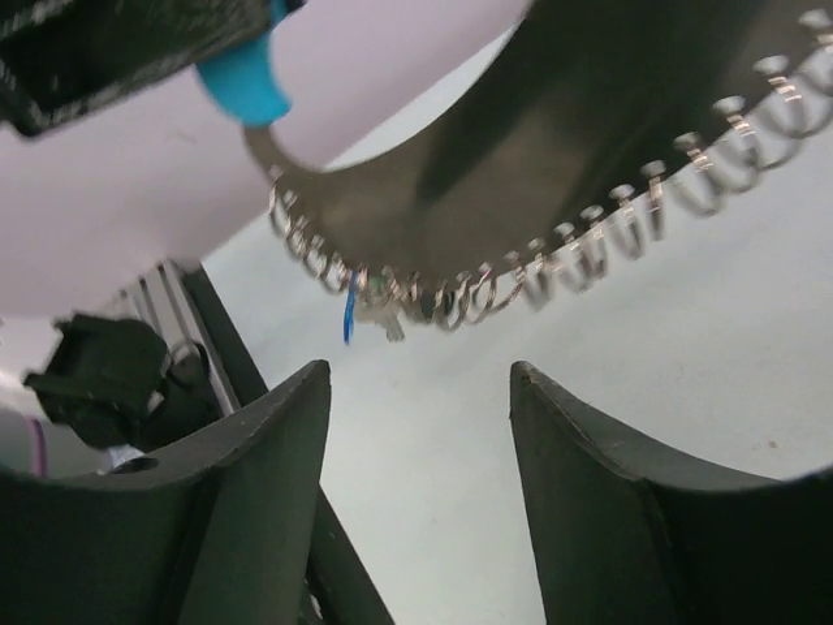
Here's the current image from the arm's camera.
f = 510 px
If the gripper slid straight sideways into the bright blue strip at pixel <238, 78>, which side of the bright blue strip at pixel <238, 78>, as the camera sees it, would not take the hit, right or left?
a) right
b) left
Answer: b
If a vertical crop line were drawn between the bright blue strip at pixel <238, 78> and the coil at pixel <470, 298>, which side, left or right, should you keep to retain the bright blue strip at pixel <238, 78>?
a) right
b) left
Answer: b
